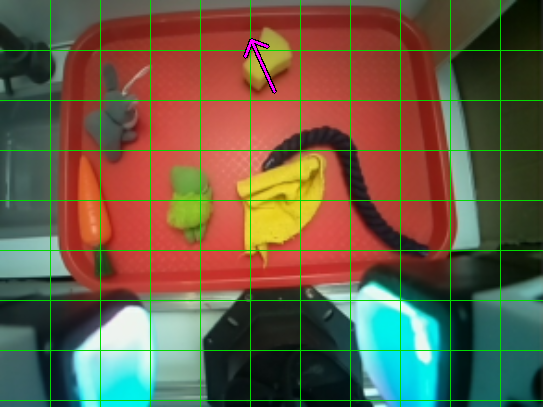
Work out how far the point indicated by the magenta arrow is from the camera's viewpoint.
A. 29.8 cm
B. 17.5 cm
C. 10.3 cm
A. 29.8 cm
